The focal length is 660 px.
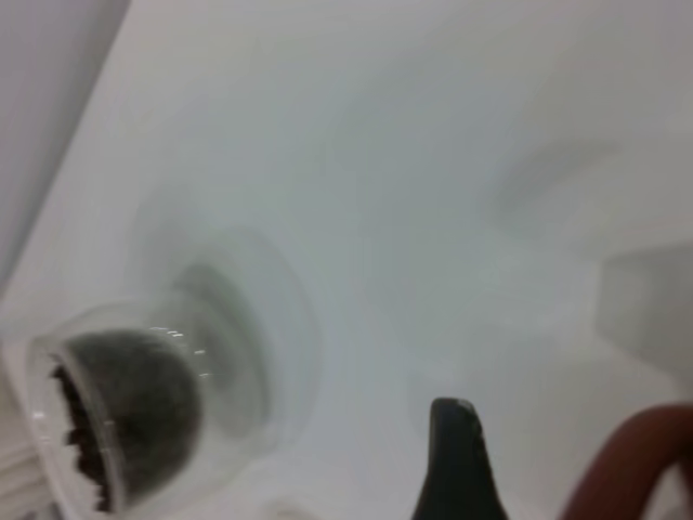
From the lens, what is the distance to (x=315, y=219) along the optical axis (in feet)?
0.708

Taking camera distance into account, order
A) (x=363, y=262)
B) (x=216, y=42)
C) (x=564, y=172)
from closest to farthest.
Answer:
(x=564, y=172)
(x=363, y=262)
(x=216, y=42)

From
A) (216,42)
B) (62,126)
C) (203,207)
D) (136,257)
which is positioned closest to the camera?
(216,42)

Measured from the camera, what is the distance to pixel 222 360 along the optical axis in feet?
0.930

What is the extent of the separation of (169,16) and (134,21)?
0.089ft

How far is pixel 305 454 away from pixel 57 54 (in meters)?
0.220

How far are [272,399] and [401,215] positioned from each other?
0.363 ft

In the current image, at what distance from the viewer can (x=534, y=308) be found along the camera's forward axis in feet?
0.546

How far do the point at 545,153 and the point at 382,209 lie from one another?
5.5 centimetres

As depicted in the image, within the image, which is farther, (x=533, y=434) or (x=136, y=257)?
(x=136, y=257)

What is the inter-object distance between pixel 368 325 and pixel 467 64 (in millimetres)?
88

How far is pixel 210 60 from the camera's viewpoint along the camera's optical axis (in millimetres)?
235

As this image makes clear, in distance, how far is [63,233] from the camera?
374 millimetres

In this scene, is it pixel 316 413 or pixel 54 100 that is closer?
pixel 316 413

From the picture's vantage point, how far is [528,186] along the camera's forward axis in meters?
0.158

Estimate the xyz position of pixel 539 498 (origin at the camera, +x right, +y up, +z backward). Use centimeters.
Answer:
(5.5, -6.4, -18.3)

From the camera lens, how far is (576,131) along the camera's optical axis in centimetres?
14.6

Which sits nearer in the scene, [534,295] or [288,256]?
[534,295]

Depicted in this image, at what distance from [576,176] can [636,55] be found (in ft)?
0.091

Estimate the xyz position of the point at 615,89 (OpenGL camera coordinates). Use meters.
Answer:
(0.057, 0.037, -0.138)

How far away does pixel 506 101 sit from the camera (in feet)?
0.511

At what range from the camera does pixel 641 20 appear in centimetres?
13.0

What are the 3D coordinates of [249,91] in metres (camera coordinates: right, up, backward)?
(-0.031, 0.058, -0.222)
